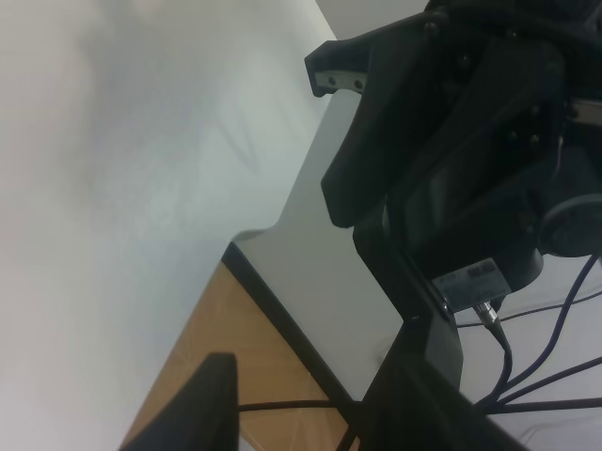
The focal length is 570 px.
* **the spot at pixel column 38, row 297 distance to camera:** 20.4 cm
* **the spot at pixel column 277, row 159 distance to camera:** 41.5 cm
* **the spot at pixel column 221, row 74 distance to camera:** 38.3 cm
* **the spot at pixel column 250, row 21 distance to camera:** 45.5 cm
